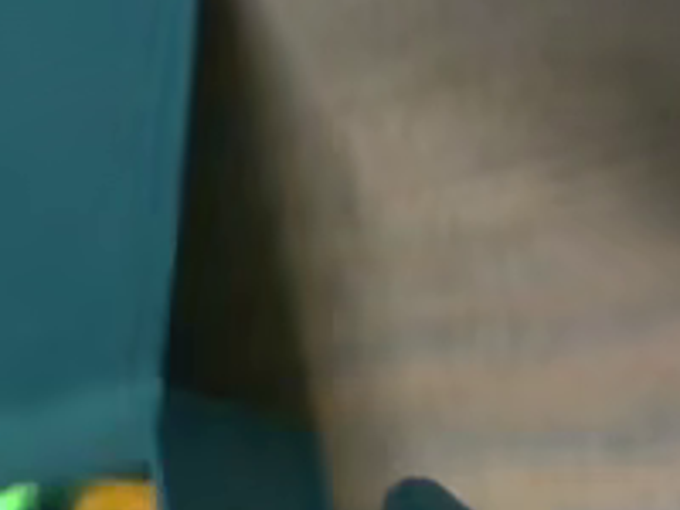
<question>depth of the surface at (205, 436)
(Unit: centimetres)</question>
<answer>approx. 23 cm</answer>
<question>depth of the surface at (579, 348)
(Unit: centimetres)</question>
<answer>approx. 26 cm</answer>
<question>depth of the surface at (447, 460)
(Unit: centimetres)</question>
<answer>approx. 27 cm</answer>
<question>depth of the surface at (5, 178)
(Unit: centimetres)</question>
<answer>approx. 27 cm</answer>
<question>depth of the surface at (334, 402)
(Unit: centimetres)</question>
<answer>approx. 28 cm</answer>
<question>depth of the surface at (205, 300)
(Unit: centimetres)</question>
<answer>approx. 30 cm</answer>
